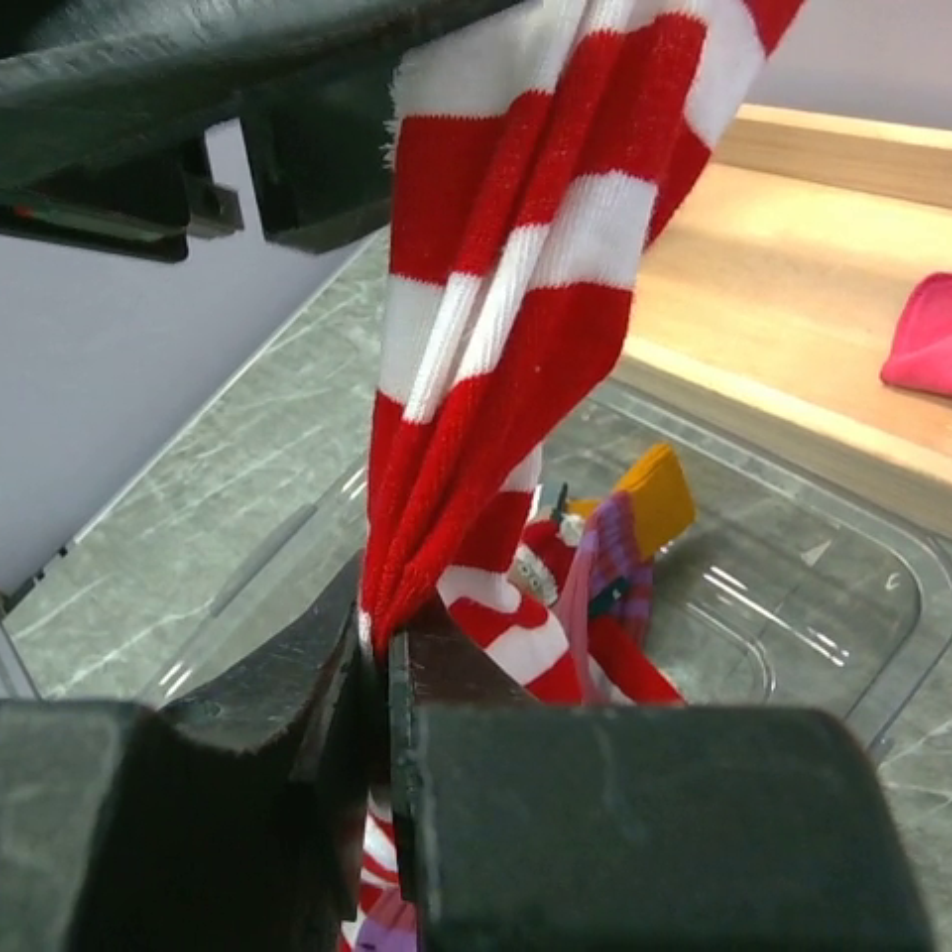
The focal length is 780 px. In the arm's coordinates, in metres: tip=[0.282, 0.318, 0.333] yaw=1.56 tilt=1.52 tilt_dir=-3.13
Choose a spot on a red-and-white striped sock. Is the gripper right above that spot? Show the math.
Red-and-white striped sock: at (560, 123)
Going straight down, the gripper lands at: (675, 863)
Gap right in the image ≈ 0.055 m (as if seen from straight overhead; perspective puts the point's pixel left of the landing spot)
Gap up in the image ≈ 0.018 m
Image right, in the arm's axes = (cos(yaw), sin(yaw)) = (cos(1.56), sin(1.56)) = (0.011, 1.000)
Image up, in the arm's axes = (-sin(yaw), cos(yaw)) = (-1.000, 0.011)
Move = gap right × image right + gap up × image up = 0.055 × (0.011, 1.000) + 0.018 × (-1.000, 0.011) = (-0.017, 0.055) m
Target = tip + move = (0.282, 0.318) + (-0.017, 0.055) = (0.265, 0.373) m
Distance to move = √((-0.017)² + 0.055²) = 0.058 m
Lined up (within 0.02 m)? 0.058 ≥ 0.02, so no
